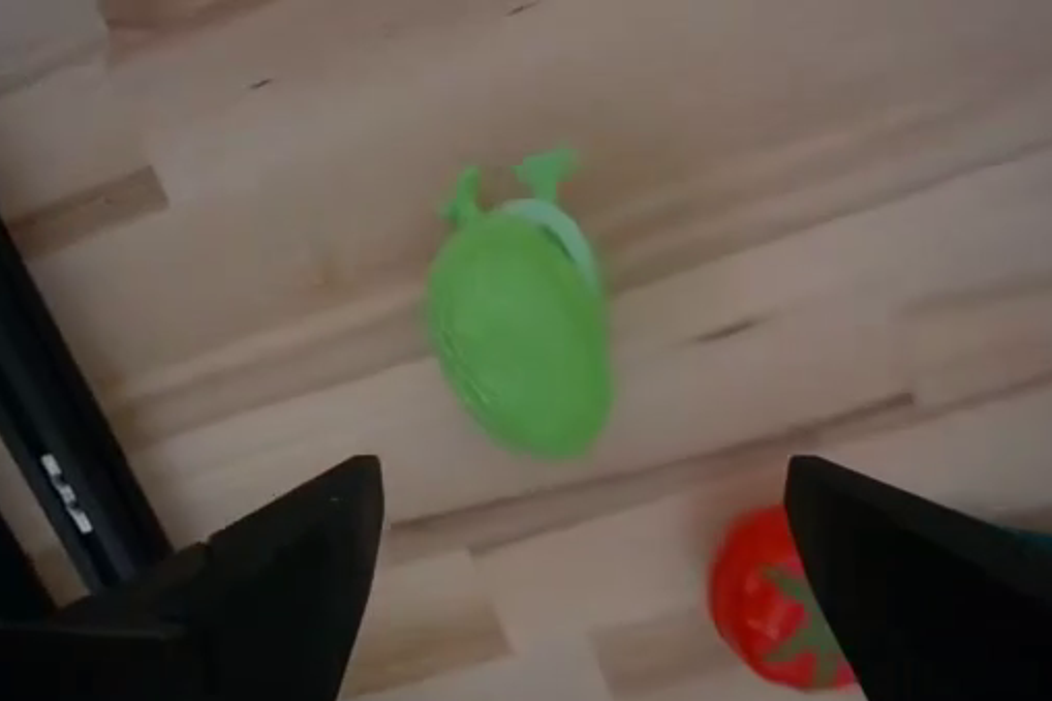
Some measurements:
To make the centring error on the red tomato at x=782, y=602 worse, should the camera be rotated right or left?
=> left
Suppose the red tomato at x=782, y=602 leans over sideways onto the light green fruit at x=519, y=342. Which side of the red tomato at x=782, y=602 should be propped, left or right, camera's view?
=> left
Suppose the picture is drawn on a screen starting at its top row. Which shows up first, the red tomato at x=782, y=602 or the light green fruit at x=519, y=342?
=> the light green fruit
